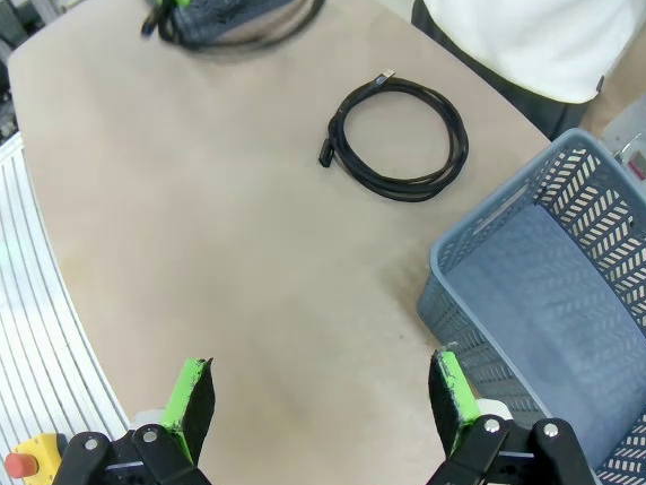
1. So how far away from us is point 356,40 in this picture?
It's about 55 centimeters away.
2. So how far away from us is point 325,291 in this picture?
It's about 41 centimeters away.
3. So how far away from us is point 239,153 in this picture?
It's about 47 centimeters away.
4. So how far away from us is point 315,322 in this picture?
It's about 39 centimeters away.
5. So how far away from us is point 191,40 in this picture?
It's about 54 centimeters away.
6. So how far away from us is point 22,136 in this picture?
It's about 52 centimeters away.
